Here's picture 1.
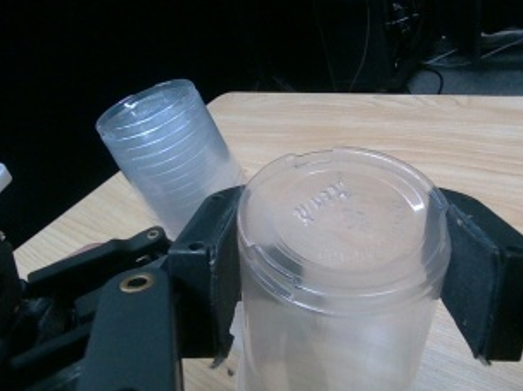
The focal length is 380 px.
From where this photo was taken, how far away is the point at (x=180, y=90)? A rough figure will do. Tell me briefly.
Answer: The depth is 7 inches.
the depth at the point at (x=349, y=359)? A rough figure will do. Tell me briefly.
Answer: Somewhere near 3 inches.
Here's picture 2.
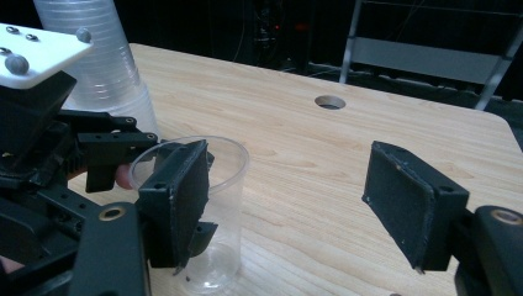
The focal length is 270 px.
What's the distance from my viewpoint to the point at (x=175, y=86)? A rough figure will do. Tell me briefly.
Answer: I'd say 19 inches.
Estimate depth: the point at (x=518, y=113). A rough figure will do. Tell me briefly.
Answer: It's 66 inches away.
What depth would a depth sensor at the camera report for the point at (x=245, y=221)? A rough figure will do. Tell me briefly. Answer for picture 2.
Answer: That's 10 inches.
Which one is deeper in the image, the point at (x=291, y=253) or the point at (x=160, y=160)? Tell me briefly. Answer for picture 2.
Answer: the point at (x=291, y=253)
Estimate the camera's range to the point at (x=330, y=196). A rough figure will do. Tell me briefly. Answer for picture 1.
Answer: Its depth is about 4 inches.
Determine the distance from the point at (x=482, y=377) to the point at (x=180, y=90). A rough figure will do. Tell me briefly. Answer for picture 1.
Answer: The distance is about 9 inches.
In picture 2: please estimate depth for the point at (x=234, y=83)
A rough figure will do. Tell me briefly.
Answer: It's roughly 19 inches from the lens.
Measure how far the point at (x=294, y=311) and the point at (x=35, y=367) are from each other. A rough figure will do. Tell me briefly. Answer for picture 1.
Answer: 2 inches
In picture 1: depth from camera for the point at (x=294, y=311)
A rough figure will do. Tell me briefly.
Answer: 3 inches, roughly.
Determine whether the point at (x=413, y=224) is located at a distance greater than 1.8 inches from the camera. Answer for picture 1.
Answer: yep
